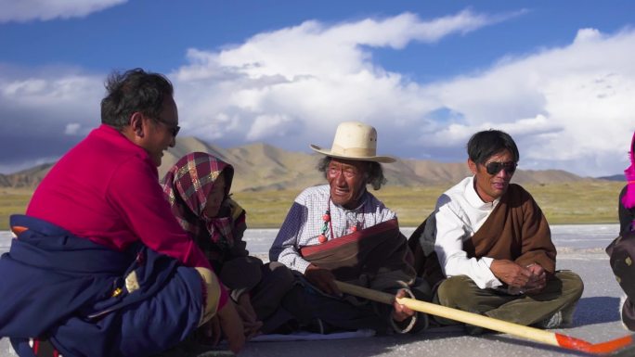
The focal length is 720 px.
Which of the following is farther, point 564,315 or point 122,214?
point 564,315

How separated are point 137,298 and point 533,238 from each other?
2.54m

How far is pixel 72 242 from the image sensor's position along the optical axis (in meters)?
2.79

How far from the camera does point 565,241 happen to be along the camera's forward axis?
11.8 metres

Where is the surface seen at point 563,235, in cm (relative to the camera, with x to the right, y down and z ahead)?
(464, 107, 1355)

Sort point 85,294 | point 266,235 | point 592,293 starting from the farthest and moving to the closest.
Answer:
point 266,235 > point 592,293 > point 85,294

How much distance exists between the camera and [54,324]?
2.82m

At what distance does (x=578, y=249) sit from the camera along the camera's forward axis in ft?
30.1

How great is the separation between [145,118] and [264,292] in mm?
1424

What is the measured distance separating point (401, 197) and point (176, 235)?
128 ft

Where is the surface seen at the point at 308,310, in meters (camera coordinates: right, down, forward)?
(-0.05, 0.76, 4.13)

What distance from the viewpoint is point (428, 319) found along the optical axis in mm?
4195

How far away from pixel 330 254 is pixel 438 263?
0.75m

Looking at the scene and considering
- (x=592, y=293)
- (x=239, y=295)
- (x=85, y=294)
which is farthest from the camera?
(x=592, y=293)

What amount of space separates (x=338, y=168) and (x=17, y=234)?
1982 mm

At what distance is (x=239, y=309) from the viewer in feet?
12.3

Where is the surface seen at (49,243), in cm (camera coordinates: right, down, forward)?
(-104, 25, 280)

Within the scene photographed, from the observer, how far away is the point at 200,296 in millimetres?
2936

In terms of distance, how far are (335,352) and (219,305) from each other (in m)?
1.00

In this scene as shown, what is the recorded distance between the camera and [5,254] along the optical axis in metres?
3.01

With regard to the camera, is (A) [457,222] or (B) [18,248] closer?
(B) [18,248]

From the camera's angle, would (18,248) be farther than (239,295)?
No

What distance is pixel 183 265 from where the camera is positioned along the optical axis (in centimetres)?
298
